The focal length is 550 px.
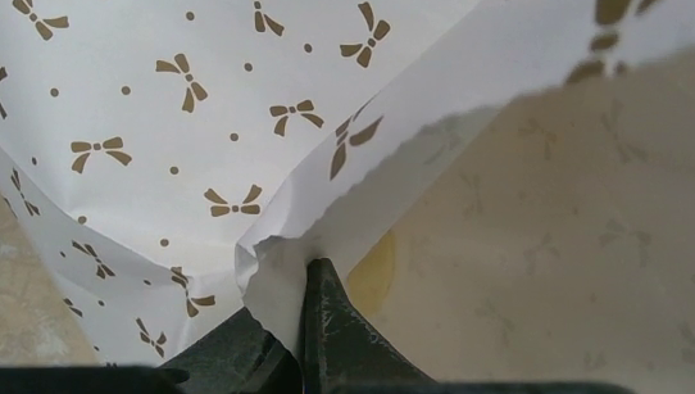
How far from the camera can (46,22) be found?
194 millimetres

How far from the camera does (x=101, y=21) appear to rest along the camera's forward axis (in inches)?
7.71

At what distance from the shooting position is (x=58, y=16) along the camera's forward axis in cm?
19.4

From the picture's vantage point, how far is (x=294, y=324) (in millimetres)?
100

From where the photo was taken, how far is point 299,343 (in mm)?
93

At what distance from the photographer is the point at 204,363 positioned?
3.08 inches

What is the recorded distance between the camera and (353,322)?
0.098m

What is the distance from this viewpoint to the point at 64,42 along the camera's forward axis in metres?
0.196

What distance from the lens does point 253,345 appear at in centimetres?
8.7
